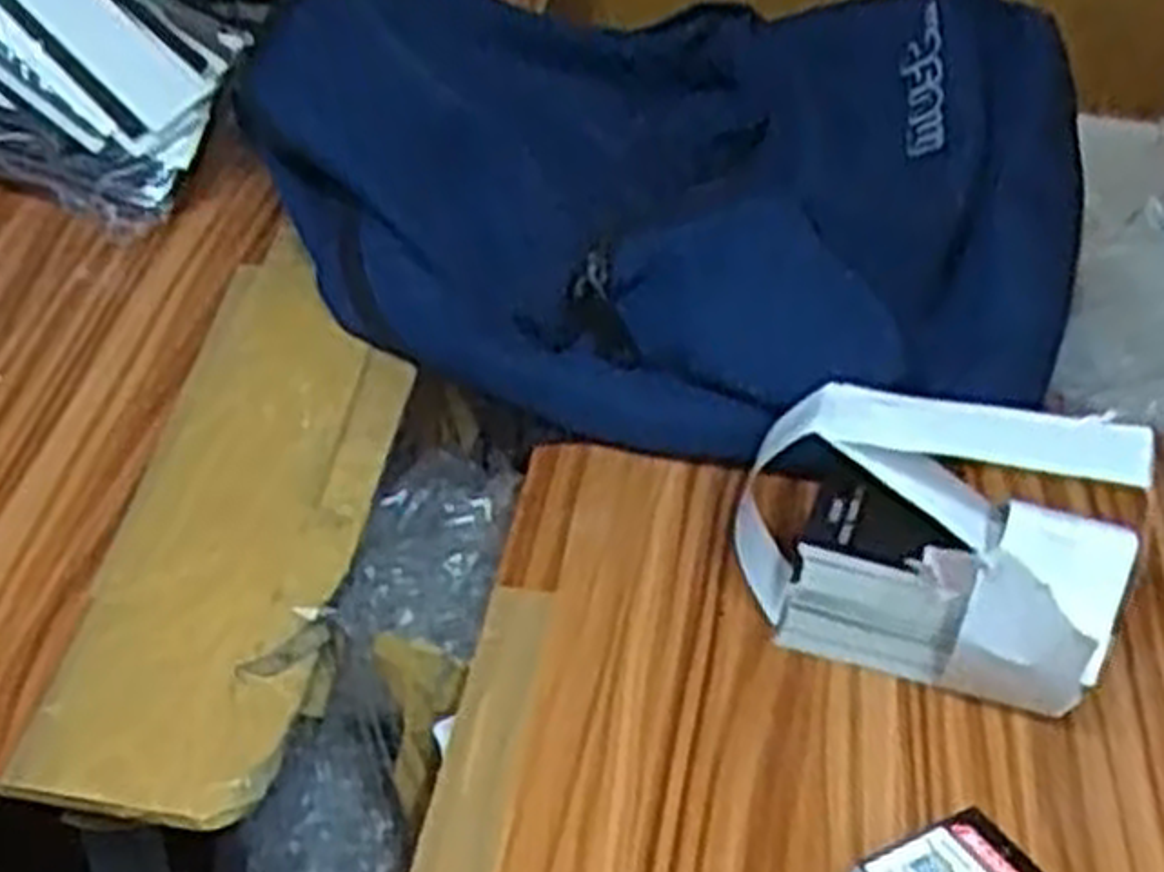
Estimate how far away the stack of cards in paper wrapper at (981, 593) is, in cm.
52.6
